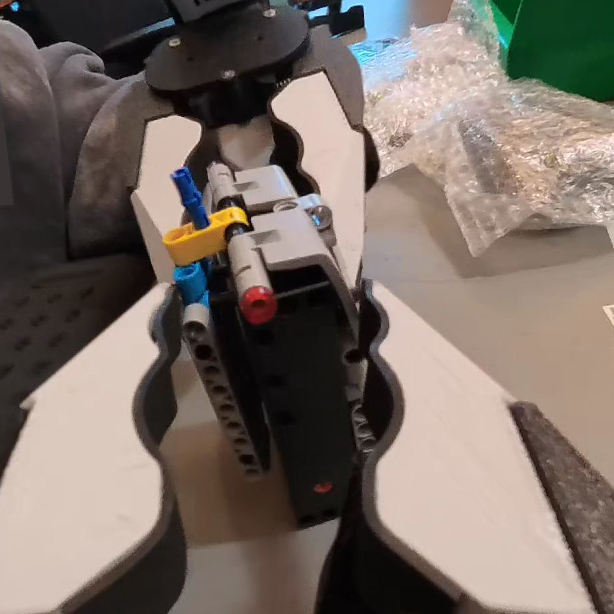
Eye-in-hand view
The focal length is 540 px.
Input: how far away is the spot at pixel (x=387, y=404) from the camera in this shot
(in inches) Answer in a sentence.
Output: The spot at pixel (x=387, y=404) appears at a camera distance of 4.0 inches.
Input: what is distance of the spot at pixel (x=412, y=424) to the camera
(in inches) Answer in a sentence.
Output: Along the camera's viewing axis, the spot at pixel (x=412, y=424) is 3.5 inches out.
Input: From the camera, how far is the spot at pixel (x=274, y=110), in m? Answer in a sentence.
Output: The spot at pixel (x=274, y=110) sits 0.211 meters from the camera.
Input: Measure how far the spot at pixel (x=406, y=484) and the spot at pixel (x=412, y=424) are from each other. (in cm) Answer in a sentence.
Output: Measured in 3D, the distance from the spot at pixel (x=406, y=484) to the spot at pixel (x=412, y=424) is 1.3 centimeters.
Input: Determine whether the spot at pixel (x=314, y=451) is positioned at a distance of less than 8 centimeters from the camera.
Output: no
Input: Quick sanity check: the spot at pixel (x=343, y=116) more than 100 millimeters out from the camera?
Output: yes
